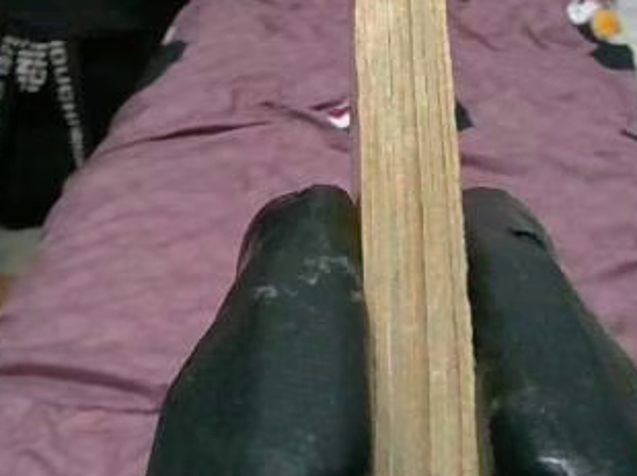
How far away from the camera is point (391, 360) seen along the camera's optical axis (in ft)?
0.225

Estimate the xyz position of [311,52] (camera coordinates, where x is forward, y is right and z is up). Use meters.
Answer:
(0.857, -0.009, 0.193)

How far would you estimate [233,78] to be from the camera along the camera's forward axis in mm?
824

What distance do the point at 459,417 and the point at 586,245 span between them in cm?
58.1

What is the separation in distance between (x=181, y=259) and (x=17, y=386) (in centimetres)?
14.6

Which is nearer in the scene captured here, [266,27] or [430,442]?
[430,442]

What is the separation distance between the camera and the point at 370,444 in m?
0.062

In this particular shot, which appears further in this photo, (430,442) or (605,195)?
(605,195)

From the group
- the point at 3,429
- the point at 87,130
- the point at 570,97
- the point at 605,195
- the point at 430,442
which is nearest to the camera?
the point at 430,442

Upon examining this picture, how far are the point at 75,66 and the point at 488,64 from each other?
1.981 ft

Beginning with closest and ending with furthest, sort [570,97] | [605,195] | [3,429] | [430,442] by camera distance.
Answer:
[430,442] → [3,429] → [605,195] → [570,97]

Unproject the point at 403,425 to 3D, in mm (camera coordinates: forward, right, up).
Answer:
(66, 7, -14)

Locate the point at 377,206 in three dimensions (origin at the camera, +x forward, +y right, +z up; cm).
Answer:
(7.5, 0.5, 0.3)

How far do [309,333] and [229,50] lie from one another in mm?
833

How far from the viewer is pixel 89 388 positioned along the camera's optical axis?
0.536 metres

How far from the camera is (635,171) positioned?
0.687 metres

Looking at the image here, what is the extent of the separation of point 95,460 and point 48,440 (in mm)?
36

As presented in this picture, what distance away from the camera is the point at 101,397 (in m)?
0.528

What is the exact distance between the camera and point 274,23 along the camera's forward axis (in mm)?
912

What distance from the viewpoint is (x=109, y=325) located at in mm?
576

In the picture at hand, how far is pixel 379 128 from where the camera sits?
79mm

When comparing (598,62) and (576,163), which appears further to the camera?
(598,62)

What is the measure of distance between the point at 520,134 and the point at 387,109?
2.245ft
